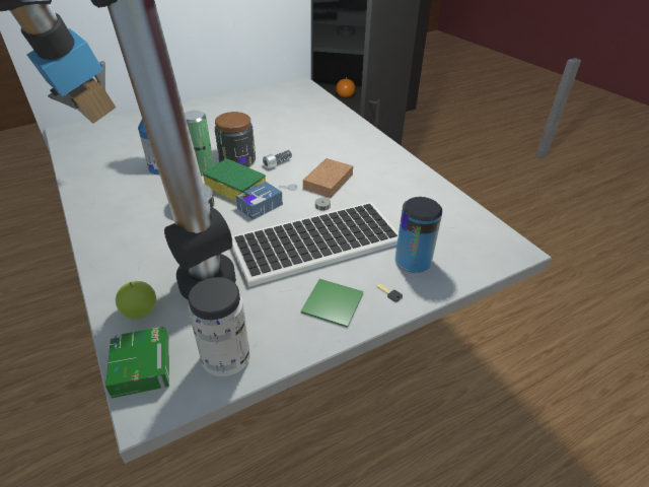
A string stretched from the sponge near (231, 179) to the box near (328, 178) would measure 8.0 inches.
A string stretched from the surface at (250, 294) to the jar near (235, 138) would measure 15.8 inches.
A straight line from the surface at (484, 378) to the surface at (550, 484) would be 12.4 inches long.
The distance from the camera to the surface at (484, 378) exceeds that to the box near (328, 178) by 15.6 inches.
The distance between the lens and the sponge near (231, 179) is 39.2 inches.
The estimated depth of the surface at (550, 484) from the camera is 46.9 inches.
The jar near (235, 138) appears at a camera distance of 40.9 inches.
